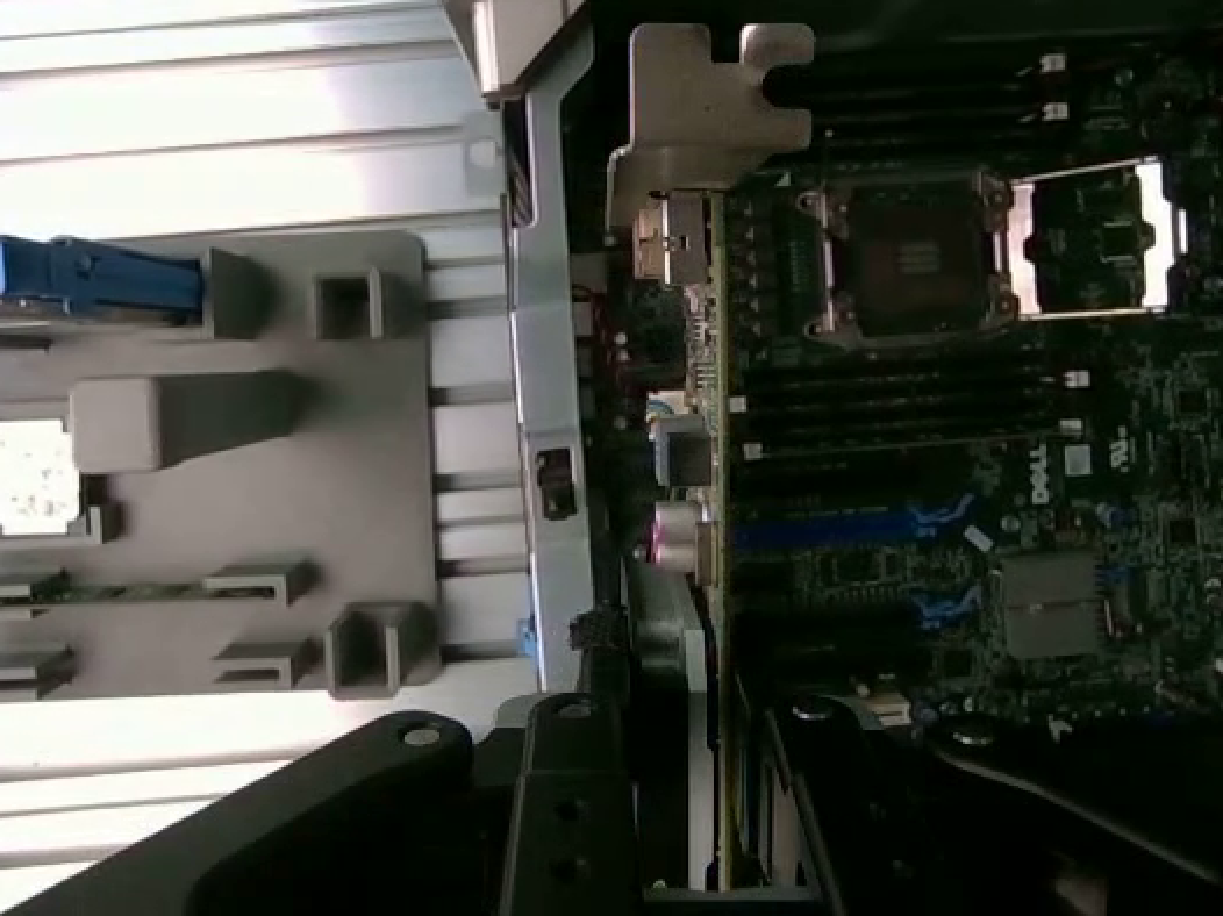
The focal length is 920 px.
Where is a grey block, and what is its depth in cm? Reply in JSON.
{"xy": [166, 421], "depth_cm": 28.1}
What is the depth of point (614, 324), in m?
0.400
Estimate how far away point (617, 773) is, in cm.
9.3
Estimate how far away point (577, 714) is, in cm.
10.9
